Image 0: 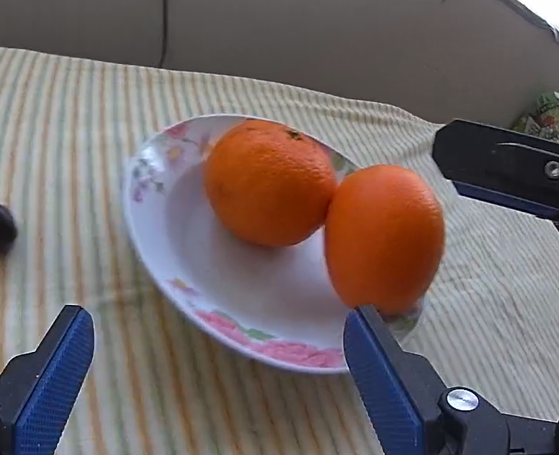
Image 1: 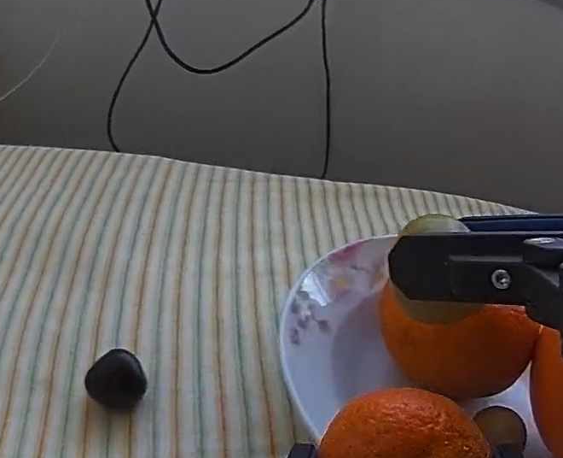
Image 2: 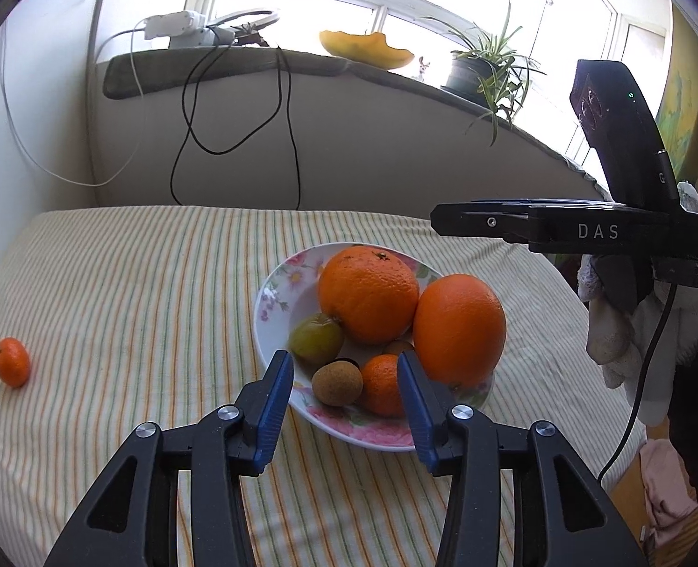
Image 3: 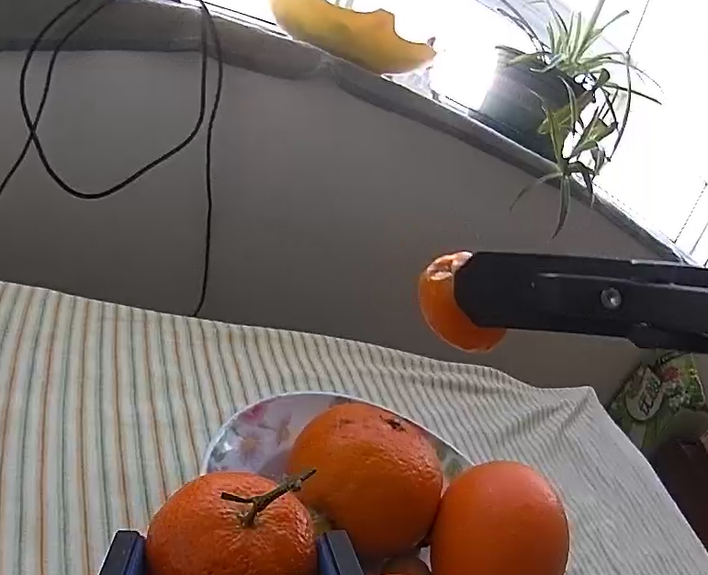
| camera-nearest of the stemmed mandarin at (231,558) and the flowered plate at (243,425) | the stemmed mandarin |
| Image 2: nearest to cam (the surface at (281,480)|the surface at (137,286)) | the surface at (281,480) |
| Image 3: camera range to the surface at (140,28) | 17 inches |
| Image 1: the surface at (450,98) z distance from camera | 21 inches |
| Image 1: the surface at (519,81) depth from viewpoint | 21 inches |
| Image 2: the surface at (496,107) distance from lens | 15 inches |
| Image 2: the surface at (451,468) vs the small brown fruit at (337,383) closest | the surface at (451,468) |
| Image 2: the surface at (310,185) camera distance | 20 inches |
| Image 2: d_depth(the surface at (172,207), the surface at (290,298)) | 3 inches |
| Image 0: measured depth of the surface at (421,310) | 9 inches |
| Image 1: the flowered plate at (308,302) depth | 9 inches |
